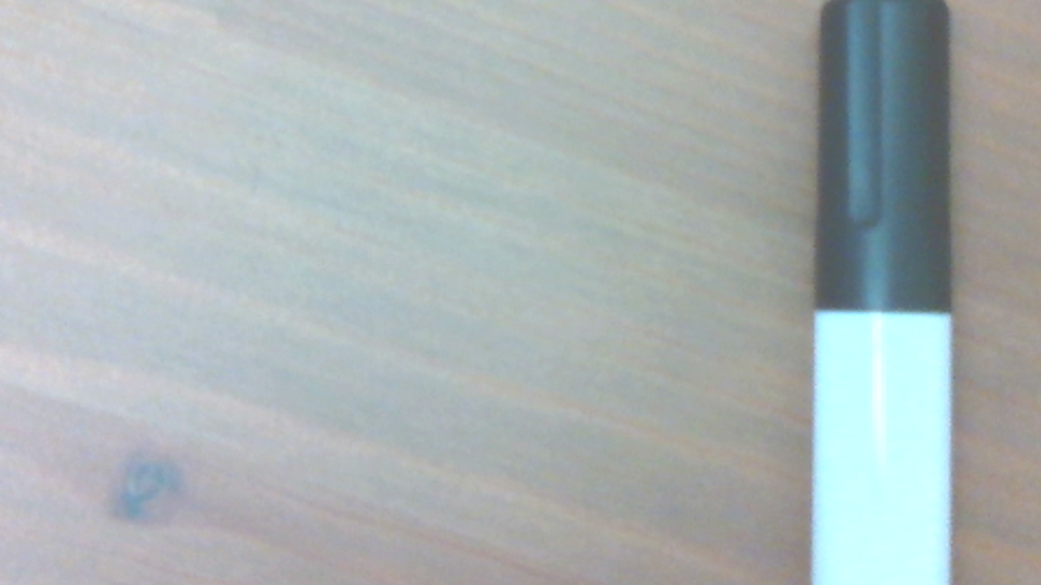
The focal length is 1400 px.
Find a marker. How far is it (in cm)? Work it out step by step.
Pixel: (882, 274)
Edge pixels: (816, 386), (950, 388)
Apparent size = sqrt((950 - 816)**2 + (388 - 386)**2) = 134 px
Real size ~ 1.4 cm
Depth = focal length * real size / apparent size = 1400 * 1.4 / 134 = 14.6 cm
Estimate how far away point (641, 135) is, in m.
0.167
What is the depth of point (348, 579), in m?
0.164
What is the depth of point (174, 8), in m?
0.164
